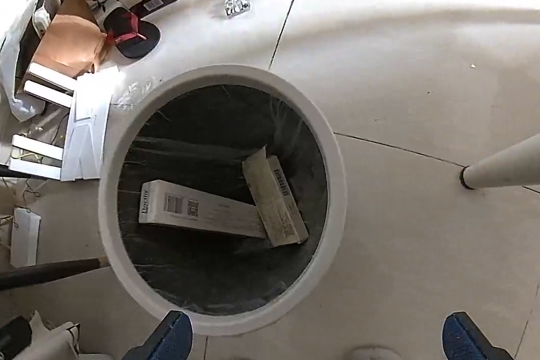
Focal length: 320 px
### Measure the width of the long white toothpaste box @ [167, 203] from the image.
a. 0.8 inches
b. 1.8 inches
b

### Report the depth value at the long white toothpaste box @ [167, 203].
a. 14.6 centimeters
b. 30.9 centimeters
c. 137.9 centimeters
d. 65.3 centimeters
b

